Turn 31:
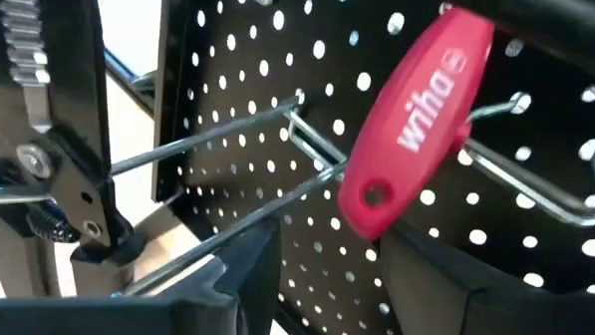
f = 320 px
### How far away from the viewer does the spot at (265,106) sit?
Maybe 17.9 cm.

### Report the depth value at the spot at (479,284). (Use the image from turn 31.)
The camera is 6.0 cm from the spot at (479,284).

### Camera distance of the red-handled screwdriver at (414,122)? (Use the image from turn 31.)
I'd estimate 8.1 cm.

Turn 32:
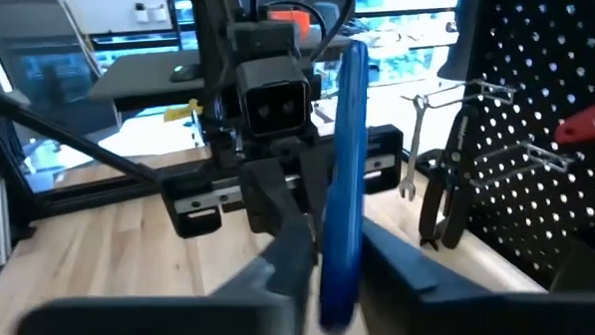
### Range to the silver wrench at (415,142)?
Depth: 40.1 cm.

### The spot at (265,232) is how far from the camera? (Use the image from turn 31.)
Depth: 8.8 cm.

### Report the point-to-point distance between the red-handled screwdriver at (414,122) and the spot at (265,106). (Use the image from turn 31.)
That's roughly 11.1 cm.

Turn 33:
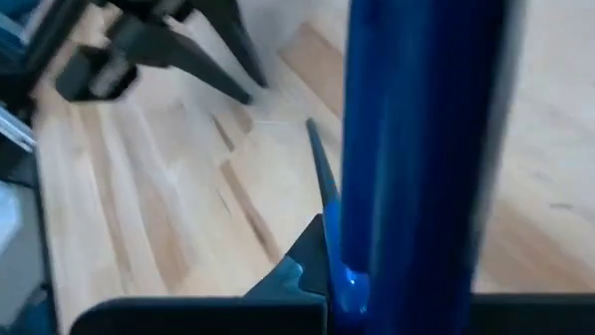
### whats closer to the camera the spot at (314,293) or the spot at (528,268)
Looks like the spot at (314,293).

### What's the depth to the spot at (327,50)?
21.1 cm, roughly.

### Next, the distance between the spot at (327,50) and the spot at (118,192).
Around 23.2 cm, point to point.

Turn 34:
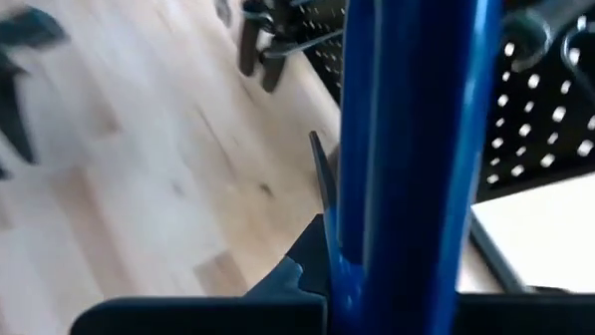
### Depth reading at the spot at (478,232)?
I'd estimate 41.5 cm.

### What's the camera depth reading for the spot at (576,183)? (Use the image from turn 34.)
It's about 48.8 cm away.

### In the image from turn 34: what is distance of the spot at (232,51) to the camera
It's roughly 43.5 cm from the lens.

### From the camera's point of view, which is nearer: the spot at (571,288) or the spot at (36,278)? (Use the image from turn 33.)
The spot at (571,288), it seems.

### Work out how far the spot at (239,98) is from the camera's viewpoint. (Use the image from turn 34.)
About 41.6 cm from the camera.

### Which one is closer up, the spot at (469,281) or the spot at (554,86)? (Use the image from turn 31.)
It's the spot at (469,281).

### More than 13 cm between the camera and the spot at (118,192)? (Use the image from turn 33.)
yes

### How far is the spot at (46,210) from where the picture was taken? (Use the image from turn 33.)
It's roughly 37.7 cm from the lens.

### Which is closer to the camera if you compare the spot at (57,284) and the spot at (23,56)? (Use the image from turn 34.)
The spot at (57,284) is closer to the camera.

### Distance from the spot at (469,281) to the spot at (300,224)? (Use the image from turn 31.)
Roughly 14.4 cm in a straight line.

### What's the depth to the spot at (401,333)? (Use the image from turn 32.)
Around 6.9 cm.

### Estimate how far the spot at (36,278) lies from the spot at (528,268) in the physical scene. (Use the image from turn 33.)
Roughly 43.7 cm in a straight line.

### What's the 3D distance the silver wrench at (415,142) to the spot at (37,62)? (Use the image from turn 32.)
My estimate is 244.8 cm.

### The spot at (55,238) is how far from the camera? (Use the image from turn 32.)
It's 52.5 cm away.

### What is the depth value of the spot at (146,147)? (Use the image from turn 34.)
Roughly 37.3 cm from the viewpoint.

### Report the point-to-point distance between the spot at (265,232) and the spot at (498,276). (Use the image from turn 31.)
It comes to 5.5 cm.

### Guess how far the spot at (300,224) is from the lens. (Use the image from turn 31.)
It's 20.1 cm away.

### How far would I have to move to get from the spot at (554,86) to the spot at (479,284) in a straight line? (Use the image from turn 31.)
roughly 7.3 cm

